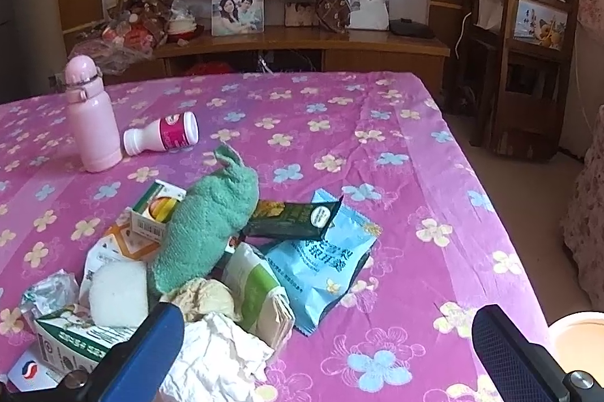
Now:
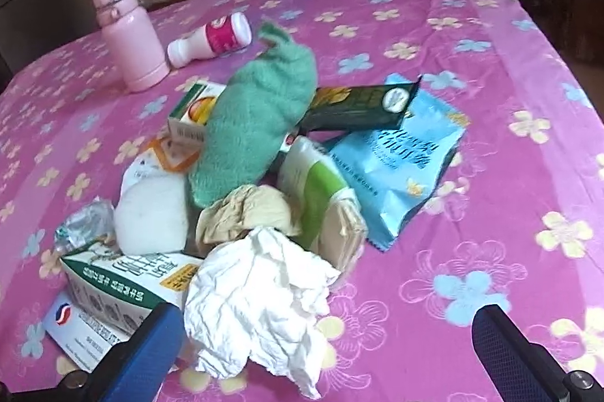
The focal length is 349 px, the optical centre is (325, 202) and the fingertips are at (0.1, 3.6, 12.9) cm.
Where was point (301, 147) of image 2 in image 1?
[244, 252]
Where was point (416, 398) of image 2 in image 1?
out of view
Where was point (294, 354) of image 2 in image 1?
out of view
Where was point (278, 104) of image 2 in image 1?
[227, 215]
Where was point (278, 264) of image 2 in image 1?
[228, 342]
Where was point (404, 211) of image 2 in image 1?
[323, 305]
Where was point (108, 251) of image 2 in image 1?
[79, 320]
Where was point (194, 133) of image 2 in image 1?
[152, 228]
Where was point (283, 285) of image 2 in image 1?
[232, 357]
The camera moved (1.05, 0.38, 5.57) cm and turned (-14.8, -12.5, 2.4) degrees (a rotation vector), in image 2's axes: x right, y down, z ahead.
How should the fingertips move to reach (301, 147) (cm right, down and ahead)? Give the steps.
Same point in image 1: (244, 252)
Lens distortion: too large to triangulate
Estimated depth ≈ 20.0 cm
Right of the camera = (x - centre x) · depth / focal length = (301 - 325) · 20.0 / 349 = -1.4 cm
Down from the camera = (y - centre y) · depth / focal length = (147 - 202) · 20.0 / 349 = -3.2 cm
From the fingertips = (right, down, depth) - fingertips = (-1.4, -3.2, 20.0) - (0.1, 3.6, 12.9) = (-1.5, -6.8, 7.1) cm
Between the fingers? no
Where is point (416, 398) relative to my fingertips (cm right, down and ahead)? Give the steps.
Same point in image 1: out of view, so can't triangulate
Estimated depth ≈ 15.0 cm
Right of the camera ≈ 4.5 cm
Down from the camera ≈ 9.8 cm
From the fingertips = (right, down, depth) - fingertips = (4.5, 9.8, 15.0) - (0.1, 3.6, 12.9) = (4.4, 6.2, 2.1) cm
Between the fingers? no
